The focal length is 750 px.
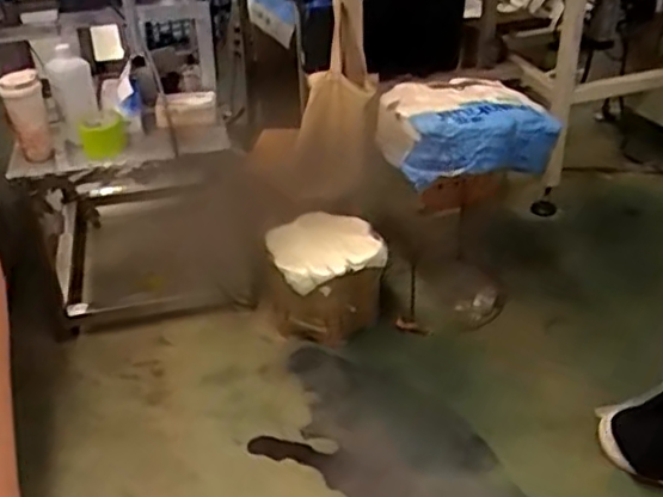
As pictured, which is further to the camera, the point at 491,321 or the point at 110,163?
the point at 491,321

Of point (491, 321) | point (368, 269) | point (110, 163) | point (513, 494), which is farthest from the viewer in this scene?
point (491, 321)

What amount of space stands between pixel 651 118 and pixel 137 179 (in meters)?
1.745

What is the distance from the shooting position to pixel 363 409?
1679 mm

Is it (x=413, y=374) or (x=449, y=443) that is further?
(x=413, y=374)

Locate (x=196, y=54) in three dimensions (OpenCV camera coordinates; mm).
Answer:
(-350, -503, 1943)

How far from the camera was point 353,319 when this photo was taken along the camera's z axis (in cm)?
180.3

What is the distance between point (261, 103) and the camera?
93.46 inches

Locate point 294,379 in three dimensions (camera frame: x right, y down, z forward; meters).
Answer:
(-0.086, 0.305, 1.751)

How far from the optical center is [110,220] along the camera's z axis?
2.366 m

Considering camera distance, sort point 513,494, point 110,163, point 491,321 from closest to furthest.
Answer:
1. point 513,494
2. point 110,163
3. point 491,321

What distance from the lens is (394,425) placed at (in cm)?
163.5

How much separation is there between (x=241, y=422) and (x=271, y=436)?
76 millimetres

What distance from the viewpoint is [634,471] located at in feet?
4.872

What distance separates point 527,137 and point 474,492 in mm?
752

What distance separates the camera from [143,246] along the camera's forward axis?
7.305 feet

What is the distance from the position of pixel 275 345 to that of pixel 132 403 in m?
0.362

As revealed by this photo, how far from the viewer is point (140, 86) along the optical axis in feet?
5.760

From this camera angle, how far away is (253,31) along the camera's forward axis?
2.406 meters

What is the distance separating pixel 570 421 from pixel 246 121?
1.409 metres

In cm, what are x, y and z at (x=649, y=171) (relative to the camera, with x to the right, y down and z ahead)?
(105.6, -25.6, 250.3)

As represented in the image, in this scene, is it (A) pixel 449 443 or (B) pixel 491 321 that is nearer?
(A) pixel 449 443

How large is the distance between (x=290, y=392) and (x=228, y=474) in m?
0.255
